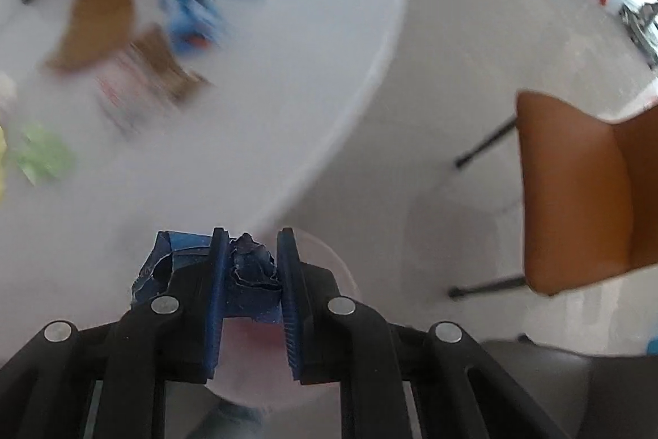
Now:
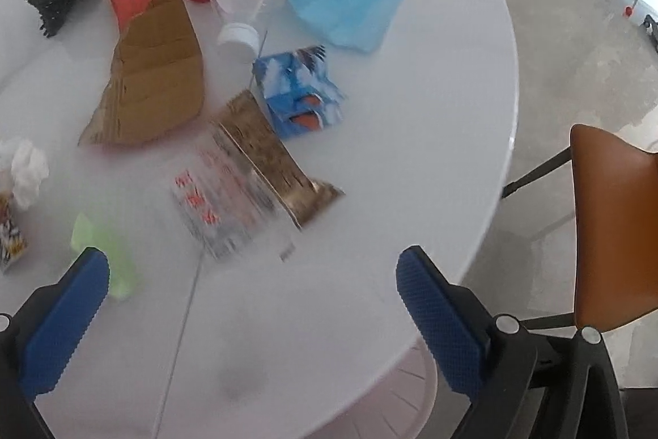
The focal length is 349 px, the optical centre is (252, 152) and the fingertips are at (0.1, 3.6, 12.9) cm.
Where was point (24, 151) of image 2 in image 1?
out of view
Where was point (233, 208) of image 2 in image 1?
[134, 97]
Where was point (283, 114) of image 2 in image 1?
[176, 34]
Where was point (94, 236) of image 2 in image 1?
[44, 134]
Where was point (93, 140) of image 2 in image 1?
[49, 65]
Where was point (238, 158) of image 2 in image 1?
[141, 64]
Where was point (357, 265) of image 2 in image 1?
[223, 138]
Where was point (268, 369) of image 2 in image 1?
[148, 218]
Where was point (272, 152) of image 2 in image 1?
[161, 55]
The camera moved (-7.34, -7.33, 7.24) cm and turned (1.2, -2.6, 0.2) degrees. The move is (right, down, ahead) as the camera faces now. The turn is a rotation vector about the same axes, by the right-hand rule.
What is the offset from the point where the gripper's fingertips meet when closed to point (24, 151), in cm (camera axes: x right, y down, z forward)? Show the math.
Match in image 1: out of view, so can't triangulate
Depth ≈ 24.3 cm
Right of the camera ≈ -18.9 cm
Down from the camera ≈ -0.1 cm
From the fingertips = (right, down, depth) - fingertips = (-18.9, -0.1, 24.3) - (0.1, 3.6, 12.9) = (-19.0, -3.7, 11.4) cm
Between the fingers? no
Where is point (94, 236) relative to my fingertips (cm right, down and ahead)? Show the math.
Match in image 1: (44, 134)
Lens distortion: too large to triangulate
Depth ≈ 22.3 cm
Right of the camera ≈ -11.2 cm
Down from the camera ≈ 6.0 cm
From the fingertips = (right, down, depth) - fingertips = (-11.2, 6.0, 22.3) - (0.1, 3.6, 12.9) = (-11.3, 2.4, 9.4) cm
Between the fingers? no
